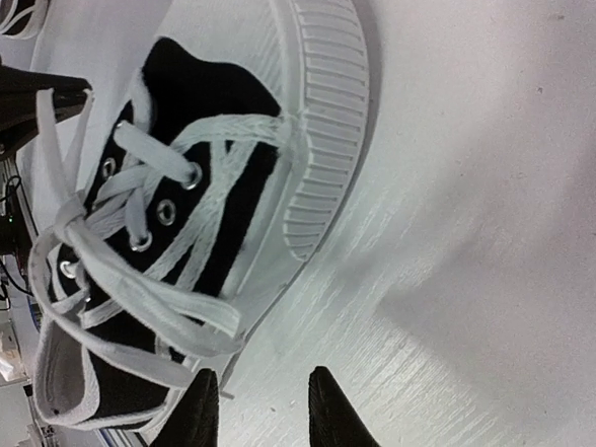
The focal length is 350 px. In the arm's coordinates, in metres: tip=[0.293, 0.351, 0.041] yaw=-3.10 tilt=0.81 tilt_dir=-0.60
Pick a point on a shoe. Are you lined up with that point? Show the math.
Shoe: pixel (221, 180)
Spot straight below the gripper: (338, 337)
Gap right in the image ≈ -0.015 m
Gap up in the image ≈ 0.058 m
Image right, in the arm's axes = (cos(yaw), sin(yaw)) = (cos(-3.10), sin(-3.10)) = (-0.999, -0.042)
Image up, in the arm's axes = (-sin(yaw), cos(yaw)) = (0.042, -0.999)
Move = gap right * image right + gap up * image up = -0.015 * (-0.999, -0.042) + 0.058 * (0.042, -0.999) = (0.017, -0.057) m
New position = tip + move = (0.293, 0.351) + (0.017, -0.057) = (0.310, 0.294) m
Distance to move = sqrt(0.017^2 + (-0.057)^2) = 0.059 m
Lined up (within 0.02 m)? 0.059 >= 0.02, so no
